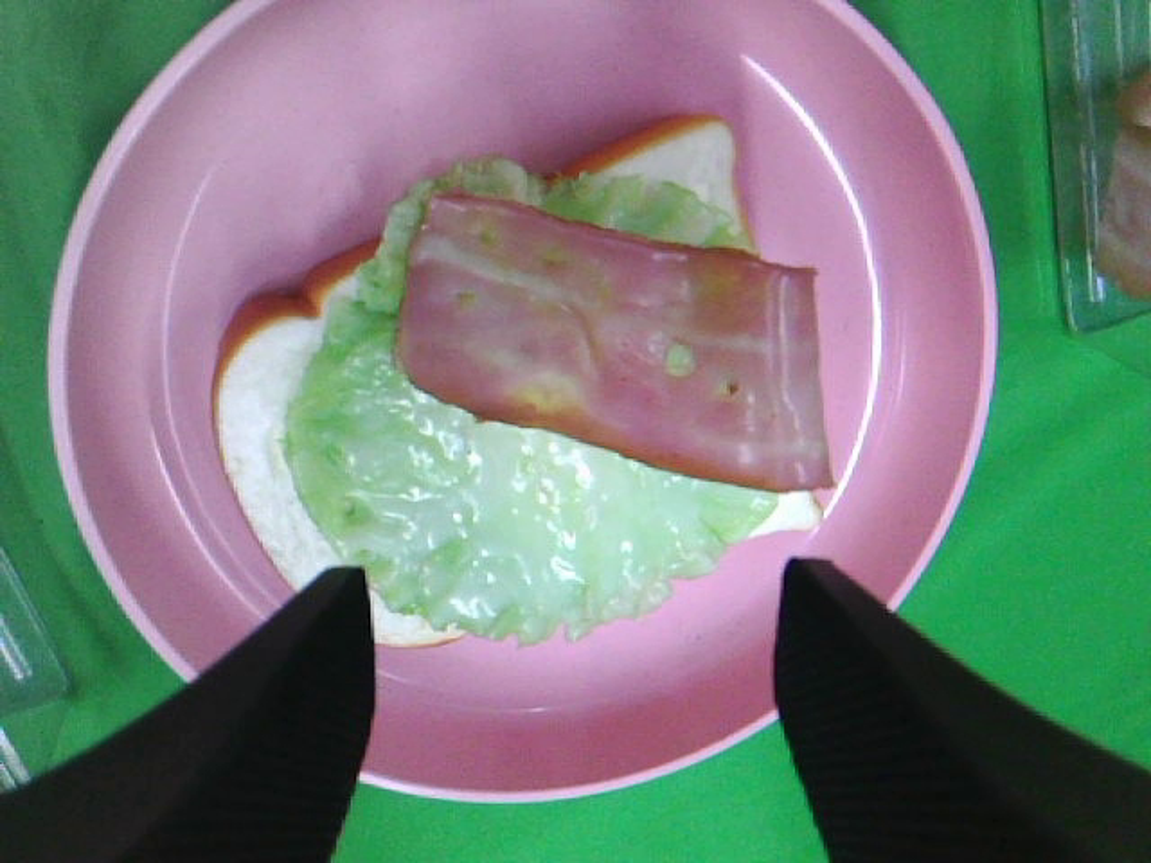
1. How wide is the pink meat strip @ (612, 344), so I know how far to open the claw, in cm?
Something like 4.2 centimeters.
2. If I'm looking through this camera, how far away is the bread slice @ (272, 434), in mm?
About 196 millimeters.
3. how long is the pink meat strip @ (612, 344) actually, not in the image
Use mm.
close to 86 millimeters
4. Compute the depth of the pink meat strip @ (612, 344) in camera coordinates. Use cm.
It's 17.4 centimeters away.
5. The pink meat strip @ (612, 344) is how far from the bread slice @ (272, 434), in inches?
About 3.1 inches apart.
